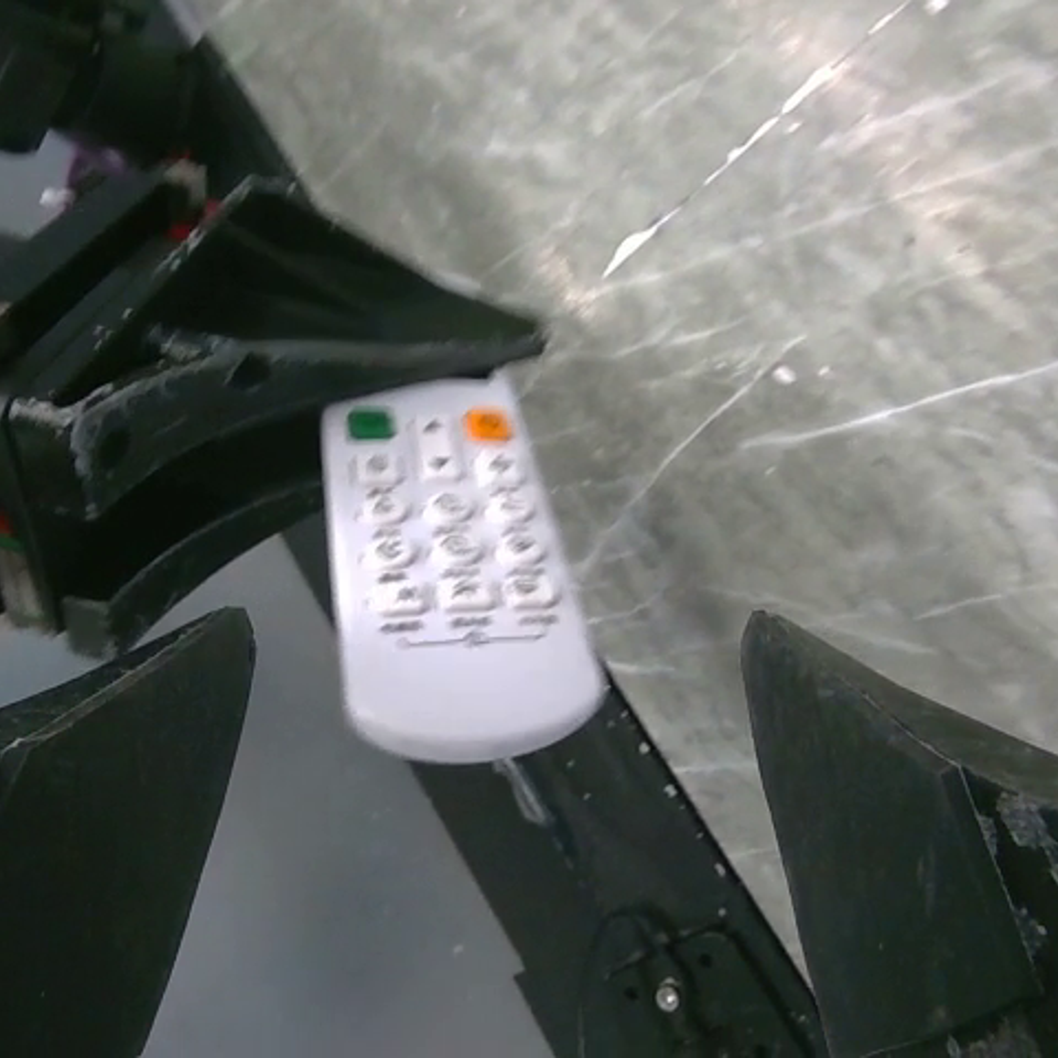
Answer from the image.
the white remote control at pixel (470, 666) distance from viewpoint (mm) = 155
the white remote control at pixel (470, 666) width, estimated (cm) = 5
